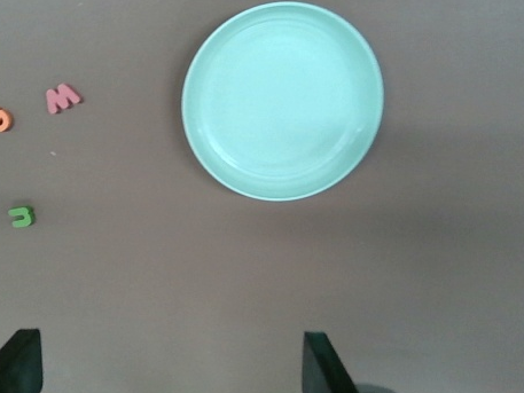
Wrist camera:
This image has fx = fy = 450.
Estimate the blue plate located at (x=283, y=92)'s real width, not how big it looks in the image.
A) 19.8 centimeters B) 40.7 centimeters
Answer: A) 19.8 centimeters
